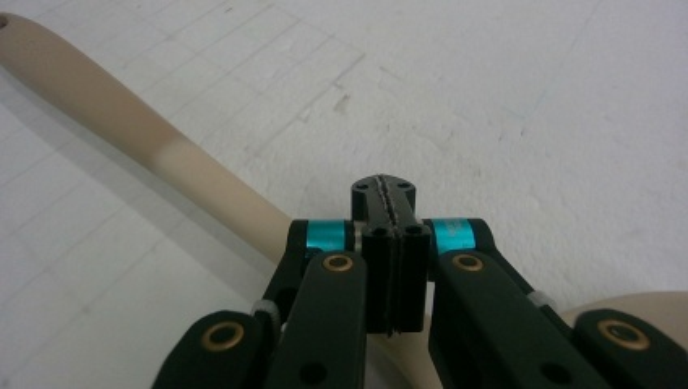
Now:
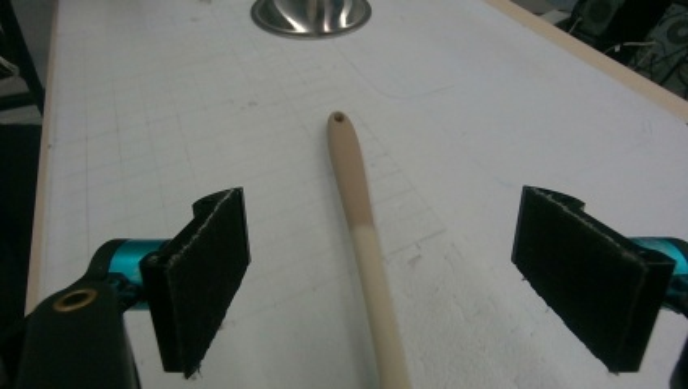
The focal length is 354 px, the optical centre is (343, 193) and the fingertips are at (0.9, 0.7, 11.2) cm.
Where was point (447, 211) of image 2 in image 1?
[355, 33]
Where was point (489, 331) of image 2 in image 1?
[475, 150]
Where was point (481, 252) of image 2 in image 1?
[420, 64]
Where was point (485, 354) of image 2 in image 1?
[484, 178]
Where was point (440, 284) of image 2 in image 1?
[389, 119]
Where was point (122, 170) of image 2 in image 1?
out of view
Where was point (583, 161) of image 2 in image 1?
out of view
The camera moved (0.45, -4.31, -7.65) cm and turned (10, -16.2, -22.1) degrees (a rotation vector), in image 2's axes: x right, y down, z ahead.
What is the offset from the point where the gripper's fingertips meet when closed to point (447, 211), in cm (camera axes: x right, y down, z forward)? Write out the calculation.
Match in image 1: (355, 33)
Lens distortion: small
Corrected for the turn = (355, 33) rotated by (-10, 16.2, 22.1) degrees = (503, 128)
Shift in y = 128 - 211 = -83 px
Pixels from centre = 128 - 193 = -65 px
Depth = (focal length * move down - pixels from centre * move ahead) / shift = (354 * (-4.31) - (-65) * (-7.65)) / (-83) = (-1525.74 - 497.25) / (-83) = -2022.99 / (-83) = 24.4 cm
Right of the camera = (x - centre x) * depth / focal length = (447 - 343) * 24.4 / 354 = 7.2 cm
Down from the camera = (y - centre y) * depth / focal length = (211 - 193) * 24.4 / 354 = 1.2 cm
Offset = (right, down, depth) - fingertips = (7.2, 1.2, 24.4) - (0.9, 0.7, 11.2) = (6.3, 0.5, 13.2) cm
Would the fingertips close on that exact spot? no
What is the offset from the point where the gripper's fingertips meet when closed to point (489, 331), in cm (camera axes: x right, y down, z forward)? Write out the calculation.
Match in image 1: (475, 150)
Lens distortion: small
Corrected for the turn = (475, 150) rotated by (-10, 16.2, 22.1) degrees = (601, 293)
Shift in x = 601 - 489 = 112 px
Pixels from centre = 601 - 343 = 258 px
Depth = (focal length * move right - pixels from centre * move ahead) / shift = (354 * 0.45 - 258 * (-7.65)) / 112 = (159.3 - (-1973.7)) / 112 = 2133 / 112 = 19.0 cm
Right of the camera = (x - centre x) * depth / focal length = (489 - 343) * 19.0 / 354 = 7.8 cm
Down from the camera = (y - centre y) * depth / focal length = (331 - 193) * 19.0 / 354 = 7.4 cm
Offset = (right, down, depth) - fingertips = (7.8, 7.4, 19.0) - (0.9, 0.7, 11.2) = (6.9, 6.7, 7.8) cm
Would the fingertips close on that exact spot? no
